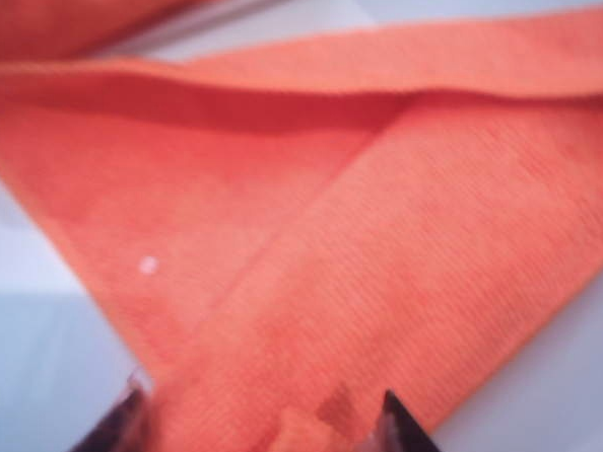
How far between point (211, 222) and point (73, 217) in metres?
0.04

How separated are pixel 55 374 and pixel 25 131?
0.08 meters

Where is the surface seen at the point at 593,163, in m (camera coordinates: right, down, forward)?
(0.099, -0.021, 0.157)

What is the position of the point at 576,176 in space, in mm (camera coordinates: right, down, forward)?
(91, -16, 153)

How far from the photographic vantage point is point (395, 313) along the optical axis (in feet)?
0.43

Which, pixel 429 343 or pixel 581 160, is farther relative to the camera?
pixel 581 160

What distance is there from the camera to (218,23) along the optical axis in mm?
188

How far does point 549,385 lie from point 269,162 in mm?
131

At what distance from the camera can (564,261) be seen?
14.4 centimetres

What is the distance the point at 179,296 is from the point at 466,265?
88 millimetres

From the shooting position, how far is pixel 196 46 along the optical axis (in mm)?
181

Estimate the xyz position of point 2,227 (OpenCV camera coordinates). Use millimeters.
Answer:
(-89, 0, 139)

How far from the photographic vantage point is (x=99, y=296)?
0.458 feet

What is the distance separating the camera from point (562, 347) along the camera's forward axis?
0.577 feet

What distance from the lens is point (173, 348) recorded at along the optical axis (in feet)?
0.45

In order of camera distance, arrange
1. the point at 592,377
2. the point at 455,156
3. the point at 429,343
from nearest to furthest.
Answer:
the point at 429,343 < the point at 455,156 < the point at 592,377

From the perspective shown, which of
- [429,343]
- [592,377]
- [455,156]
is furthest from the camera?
[592,377]

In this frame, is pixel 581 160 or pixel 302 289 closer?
pixel 302 289

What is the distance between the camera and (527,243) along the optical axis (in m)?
0.14

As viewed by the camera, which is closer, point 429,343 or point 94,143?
point 429,343

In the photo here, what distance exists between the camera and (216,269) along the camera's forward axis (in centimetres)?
14.9

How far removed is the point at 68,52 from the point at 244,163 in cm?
7.4

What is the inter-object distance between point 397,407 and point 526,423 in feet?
0.32
